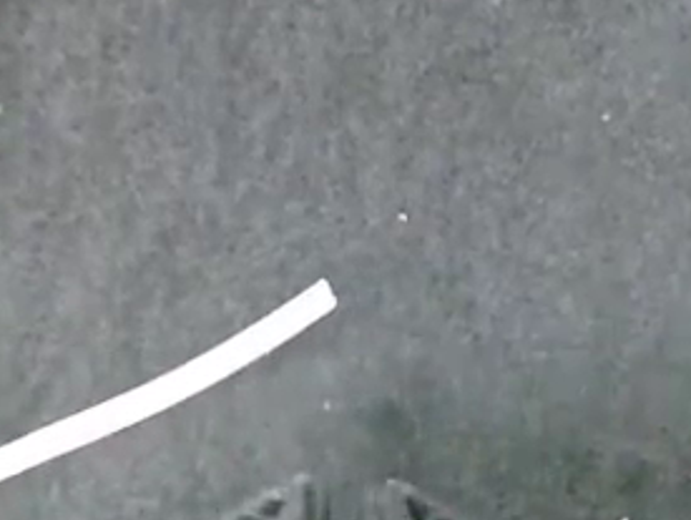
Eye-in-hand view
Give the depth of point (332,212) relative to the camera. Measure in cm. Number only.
14.5

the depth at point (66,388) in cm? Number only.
14.4

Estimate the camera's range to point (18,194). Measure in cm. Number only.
14.8

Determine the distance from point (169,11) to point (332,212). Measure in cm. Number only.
3.3

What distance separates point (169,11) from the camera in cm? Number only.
15.0

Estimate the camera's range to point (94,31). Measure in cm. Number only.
15.0

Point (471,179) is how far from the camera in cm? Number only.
14.5

